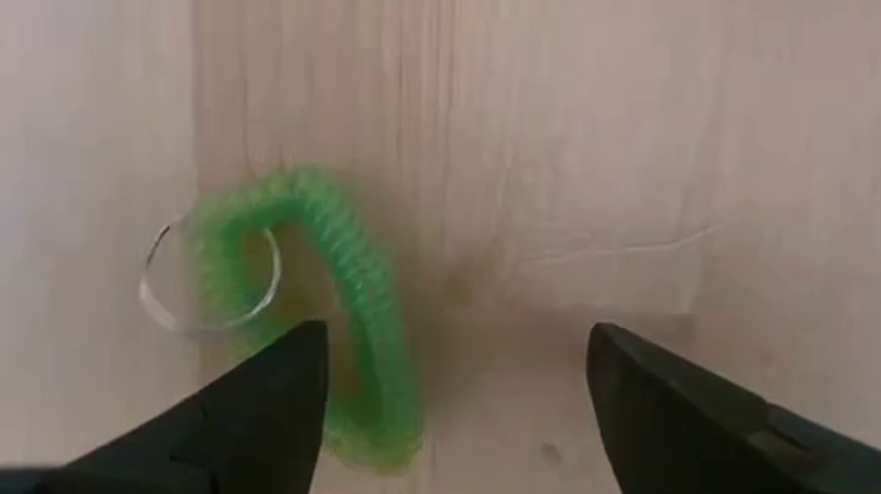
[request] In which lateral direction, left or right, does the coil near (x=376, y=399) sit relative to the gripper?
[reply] left
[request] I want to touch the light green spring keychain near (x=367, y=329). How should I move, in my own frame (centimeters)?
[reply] 1.7 left, 0.6 up, 0.3 forward
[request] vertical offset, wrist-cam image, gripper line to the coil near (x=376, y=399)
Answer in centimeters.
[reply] 0.8 down
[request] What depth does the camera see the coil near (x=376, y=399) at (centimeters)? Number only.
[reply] 11.2
